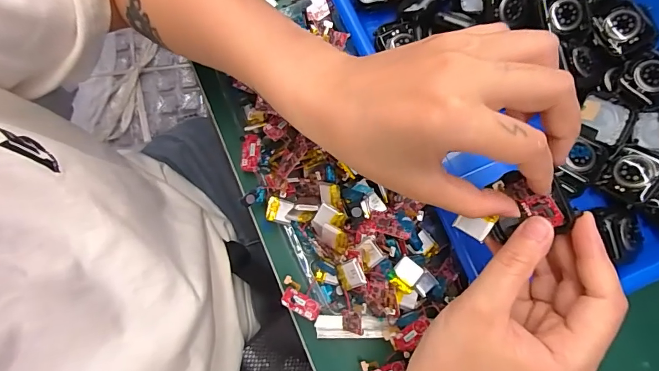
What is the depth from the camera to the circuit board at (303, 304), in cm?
30.2
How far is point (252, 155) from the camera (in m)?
0.324
